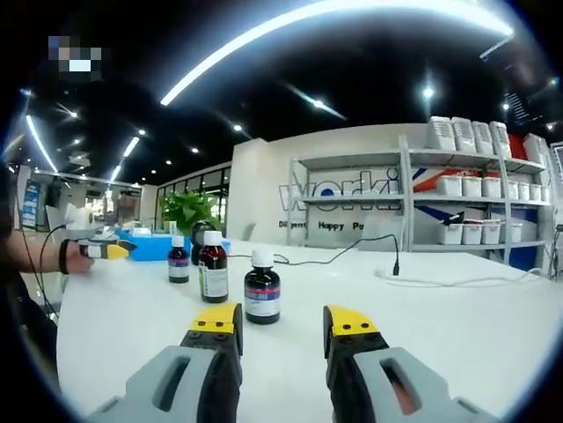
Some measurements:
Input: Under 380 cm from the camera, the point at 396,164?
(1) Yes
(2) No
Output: 1
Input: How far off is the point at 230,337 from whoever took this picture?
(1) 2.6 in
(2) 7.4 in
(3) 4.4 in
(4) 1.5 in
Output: 1
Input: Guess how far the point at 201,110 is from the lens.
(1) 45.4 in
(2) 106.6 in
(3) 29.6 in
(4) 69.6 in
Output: 2
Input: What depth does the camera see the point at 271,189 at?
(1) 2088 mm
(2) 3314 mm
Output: 2
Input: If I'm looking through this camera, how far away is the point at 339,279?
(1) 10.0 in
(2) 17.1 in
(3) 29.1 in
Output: 2
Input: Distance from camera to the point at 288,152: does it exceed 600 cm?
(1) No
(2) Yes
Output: 1
